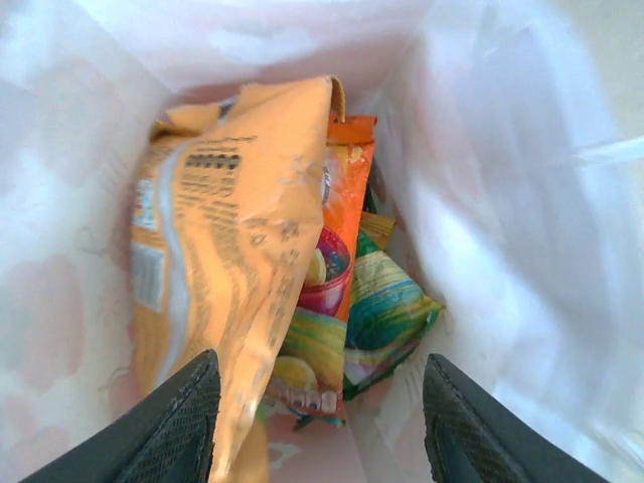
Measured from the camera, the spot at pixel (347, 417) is 23 cm away.
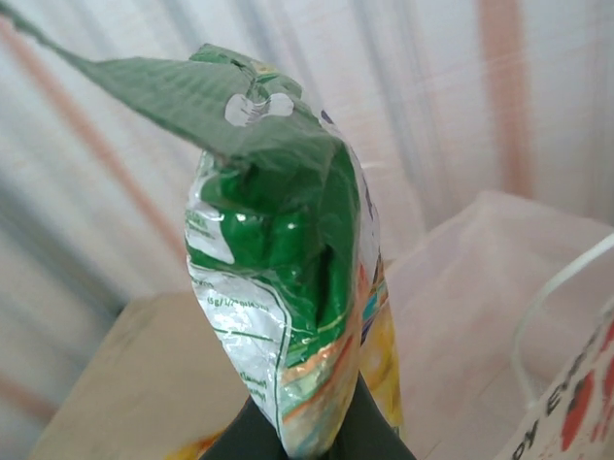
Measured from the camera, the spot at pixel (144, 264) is 84 cm away.
